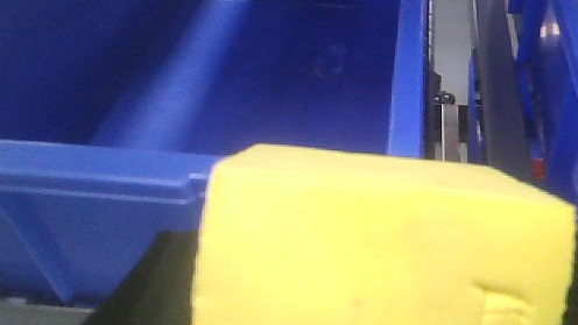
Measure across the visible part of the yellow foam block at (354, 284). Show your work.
Real size ≈ 5.4 cm
Endpoints: (193, 274), (567, 298)
Size in the image = sqrt((567 - 193)^2 + (298 - 274)^2) = 375 px
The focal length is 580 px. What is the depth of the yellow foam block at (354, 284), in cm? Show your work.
Distance from the camera = focal length * real size / size in the image = 580 * 5.4 / 375 = 8.4 cm
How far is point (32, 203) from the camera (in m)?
0.312
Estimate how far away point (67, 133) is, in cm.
54.4
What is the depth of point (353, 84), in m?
0.615
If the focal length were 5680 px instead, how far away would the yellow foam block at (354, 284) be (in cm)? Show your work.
Distance from the camera = focal length * real size / size in the image = 5680 * 5.4 / 375 = 81.8 cm
